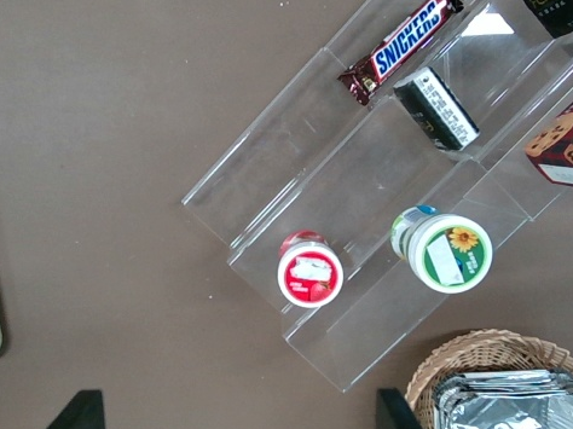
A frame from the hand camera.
Find the depth of the surface at (16, 125). Use cm. 53.4
Camera-to-surface at (123, 149) range, in cm? 53.9
Guess how far the surface at (25, 160) is from the lens. Use cm. 53.9
Tell me the distance from the viewpoint to the surface at (299, 277). Use cm. 38.5
